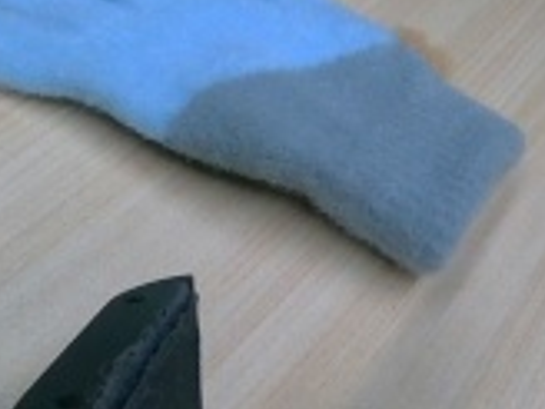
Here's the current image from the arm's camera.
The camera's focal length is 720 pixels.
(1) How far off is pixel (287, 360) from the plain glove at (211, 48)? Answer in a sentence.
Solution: Measured point to point, the plain glove at (211, 48) and pixel (287, 360) are 7.6 centimetres apart.
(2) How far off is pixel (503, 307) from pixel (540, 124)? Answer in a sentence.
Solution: Measured point to point, pixel (540, 124) and pixel (503, 307) are 6.6 centimetres apart.
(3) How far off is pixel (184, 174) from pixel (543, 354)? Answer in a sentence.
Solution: Measured point to point, pixel (543, 354) and pixel (184, 174) are 9.1 centimetres apart.
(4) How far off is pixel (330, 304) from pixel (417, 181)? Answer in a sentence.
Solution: Measured point to point, pixel (417, 181) and pixel (330, 304) are 3.3 centimetres apart.
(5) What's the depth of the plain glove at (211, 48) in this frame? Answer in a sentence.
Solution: Seen from the camera, the plain glove at (211, 48) lies at a depth of 17.5 centimetres.
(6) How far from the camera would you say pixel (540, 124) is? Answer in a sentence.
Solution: The photo places pixel (540, 124) at a depth of 20.3 centimetres.
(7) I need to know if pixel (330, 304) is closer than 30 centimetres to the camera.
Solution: Yes.
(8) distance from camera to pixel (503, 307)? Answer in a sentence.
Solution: Seen from the camera, pixel (503, 307) lies at a depth of 16.2 centimetres.
